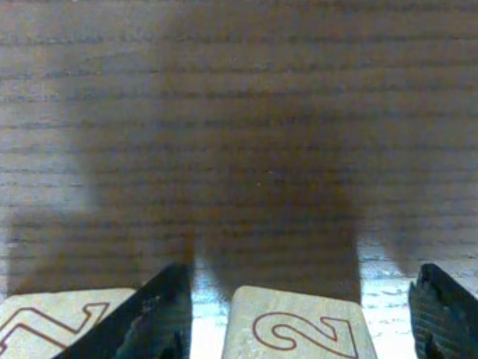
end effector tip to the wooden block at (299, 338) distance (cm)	1.1
